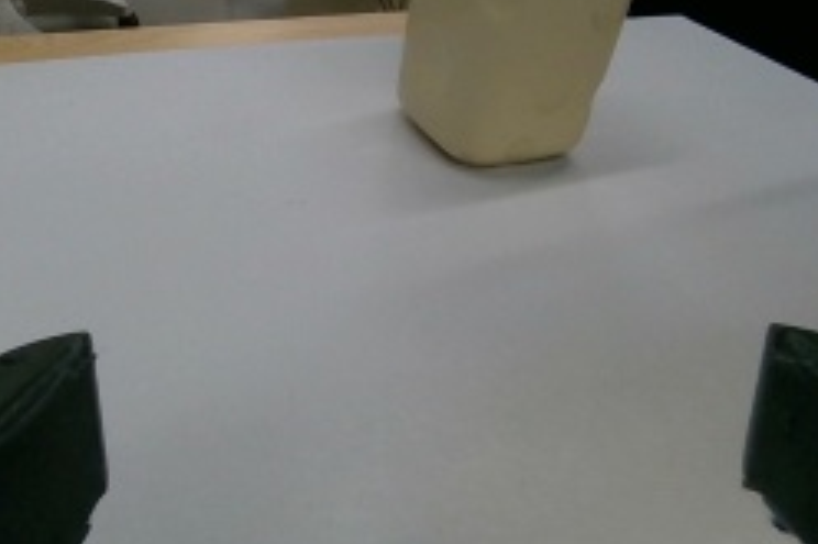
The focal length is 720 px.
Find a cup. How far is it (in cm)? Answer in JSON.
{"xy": [516, 34], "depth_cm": 30.8}
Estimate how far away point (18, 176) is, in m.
0.31
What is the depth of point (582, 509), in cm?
21.1
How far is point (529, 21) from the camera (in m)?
0.30
